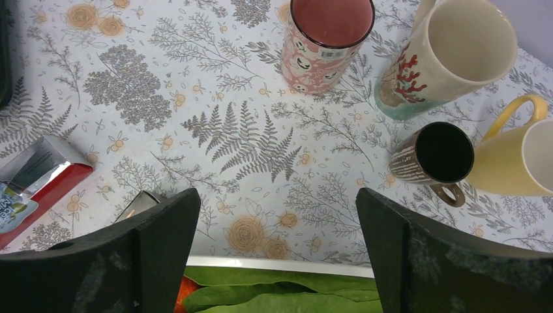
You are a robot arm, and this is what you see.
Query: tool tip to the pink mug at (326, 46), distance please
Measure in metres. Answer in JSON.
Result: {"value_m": 0.18}
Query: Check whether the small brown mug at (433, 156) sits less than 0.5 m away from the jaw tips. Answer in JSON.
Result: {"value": true}
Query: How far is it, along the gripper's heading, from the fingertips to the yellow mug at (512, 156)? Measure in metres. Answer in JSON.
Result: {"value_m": 0.11}
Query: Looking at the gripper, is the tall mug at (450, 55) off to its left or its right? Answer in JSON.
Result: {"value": "right"}
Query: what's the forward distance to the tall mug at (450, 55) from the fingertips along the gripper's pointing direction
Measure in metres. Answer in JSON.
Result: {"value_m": 0.22}
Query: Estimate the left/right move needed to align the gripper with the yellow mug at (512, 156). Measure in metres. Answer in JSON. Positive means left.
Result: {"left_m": -0.25}
